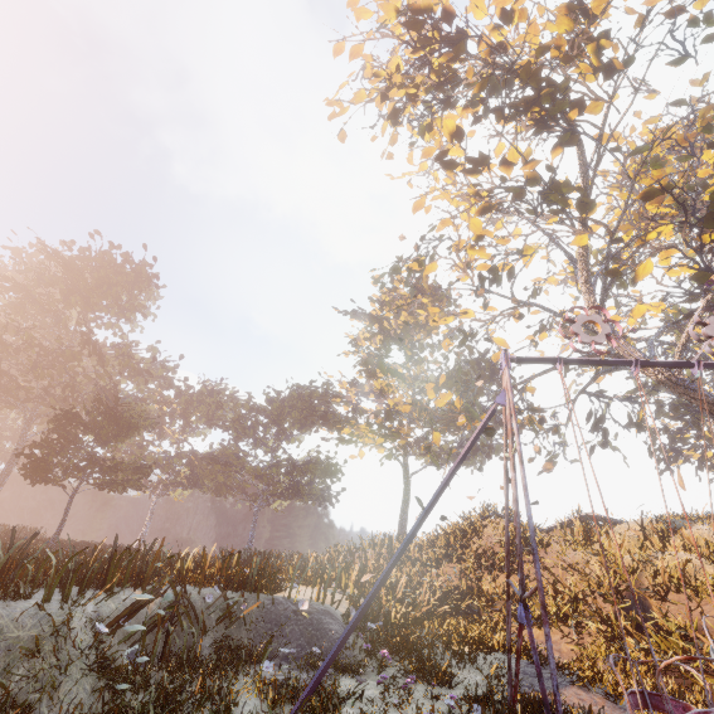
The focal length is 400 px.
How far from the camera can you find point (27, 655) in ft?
18.5

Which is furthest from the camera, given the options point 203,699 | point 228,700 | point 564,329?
point 564,329

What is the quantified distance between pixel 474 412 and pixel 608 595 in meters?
9.59

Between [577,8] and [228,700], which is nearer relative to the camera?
[228,700]

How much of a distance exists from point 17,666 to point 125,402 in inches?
930

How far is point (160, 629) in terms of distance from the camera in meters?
7.80

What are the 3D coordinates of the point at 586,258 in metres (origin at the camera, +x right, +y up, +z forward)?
(12.47, 5.32, 21.70)

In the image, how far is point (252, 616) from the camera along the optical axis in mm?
9721

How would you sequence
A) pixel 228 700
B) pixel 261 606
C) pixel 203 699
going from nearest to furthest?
pixel 203 699 → pixel 228 700 → pixel 261 606

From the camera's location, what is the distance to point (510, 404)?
741cm

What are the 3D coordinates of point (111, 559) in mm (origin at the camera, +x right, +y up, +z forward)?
(-5363, -4443, 8894)

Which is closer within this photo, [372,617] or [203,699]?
[203,699]

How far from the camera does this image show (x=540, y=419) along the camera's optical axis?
2533cm

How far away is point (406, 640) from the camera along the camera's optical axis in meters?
10.1

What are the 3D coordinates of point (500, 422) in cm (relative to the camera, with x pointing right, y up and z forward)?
(1441, -658, 4008)

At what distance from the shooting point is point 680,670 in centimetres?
1040

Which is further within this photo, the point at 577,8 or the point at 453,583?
the point at 453,583

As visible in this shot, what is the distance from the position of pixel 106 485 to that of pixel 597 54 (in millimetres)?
32354

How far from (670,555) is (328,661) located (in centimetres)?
1309

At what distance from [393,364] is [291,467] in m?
19.0

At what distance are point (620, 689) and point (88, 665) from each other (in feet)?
32.4

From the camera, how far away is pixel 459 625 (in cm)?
1315

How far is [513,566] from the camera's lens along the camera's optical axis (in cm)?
1818
